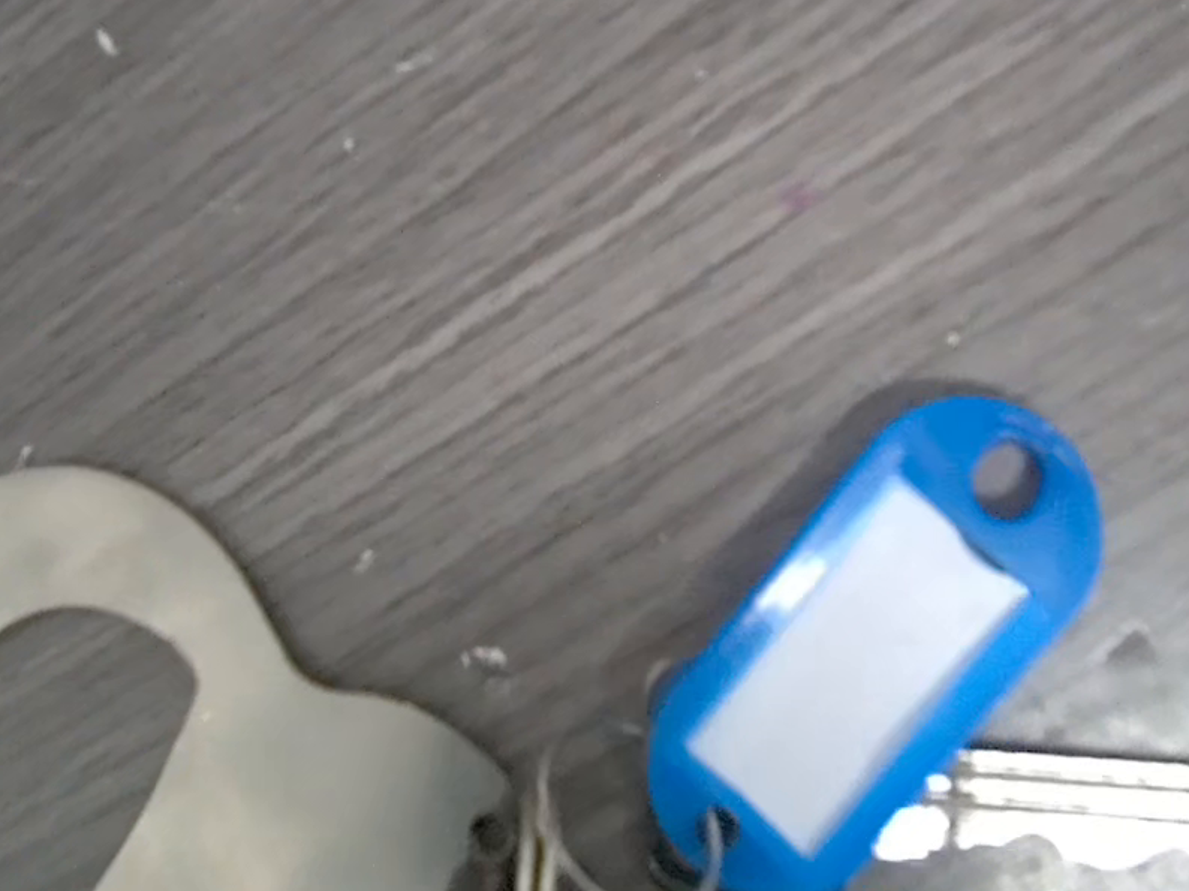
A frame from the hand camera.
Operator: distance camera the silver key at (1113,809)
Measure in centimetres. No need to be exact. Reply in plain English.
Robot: The distance from the camera to the silver key at (1113,809) is 9 cm.
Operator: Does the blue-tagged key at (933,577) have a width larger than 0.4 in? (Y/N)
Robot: Y.
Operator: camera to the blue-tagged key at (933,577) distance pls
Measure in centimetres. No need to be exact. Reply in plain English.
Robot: The blue-tagged key at (933,577) appears at a camera distance of 9 cm.
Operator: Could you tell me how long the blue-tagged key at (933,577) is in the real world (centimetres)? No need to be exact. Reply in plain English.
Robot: The longest measurement of the blue-tagged key at (933,577) is around 5 cm.
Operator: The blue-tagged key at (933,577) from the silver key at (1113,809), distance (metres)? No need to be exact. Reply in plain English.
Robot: The direct distance between the blue-tagged key at (933,577) and the silver key at (1113,809) works out to 0.03 m.
